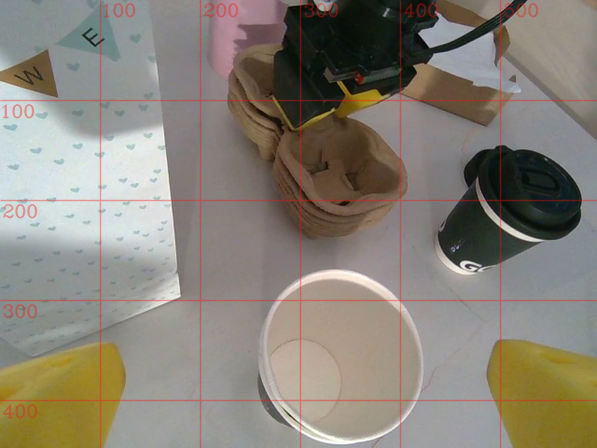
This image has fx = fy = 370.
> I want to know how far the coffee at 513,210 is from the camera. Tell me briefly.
Roughly 11.6 inches from the viewpoint.
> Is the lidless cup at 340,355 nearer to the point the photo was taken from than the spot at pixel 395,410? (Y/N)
N
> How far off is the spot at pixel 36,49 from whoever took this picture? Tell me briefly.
4.1 inches from the camera.
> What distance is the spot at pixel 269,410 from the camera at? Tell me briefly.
Depth: 10.3 inches.
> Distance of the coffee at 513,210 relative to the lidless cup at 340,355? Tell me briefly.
approx 7.1 inches
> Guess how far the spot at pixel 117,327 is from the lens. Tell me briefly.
It's 11.3 inches away.
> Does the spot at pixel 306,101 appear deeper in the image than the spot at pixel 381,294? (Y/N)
Y
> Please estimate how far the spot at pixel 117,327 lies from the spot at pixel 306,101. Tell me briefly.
9.0 inches
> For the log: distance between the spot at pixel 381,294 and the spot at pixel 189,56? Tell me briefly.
About 16.4 inches, straight-line.
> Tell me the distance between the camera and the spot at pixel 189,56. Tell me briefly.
Approximately 18.8 inches.
